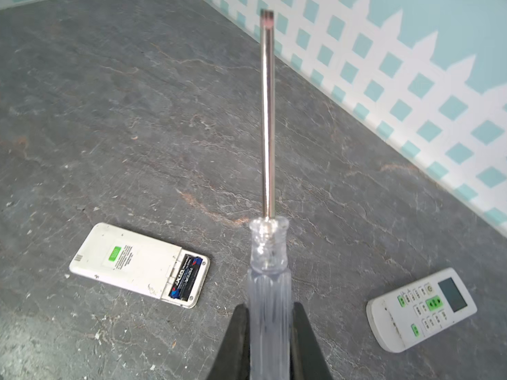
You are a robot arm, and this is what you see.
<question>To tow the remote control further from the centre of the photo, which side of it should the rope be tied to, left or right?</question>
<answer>left</answer>
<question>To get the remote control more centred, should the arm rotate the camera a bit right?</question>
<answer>no</answer>
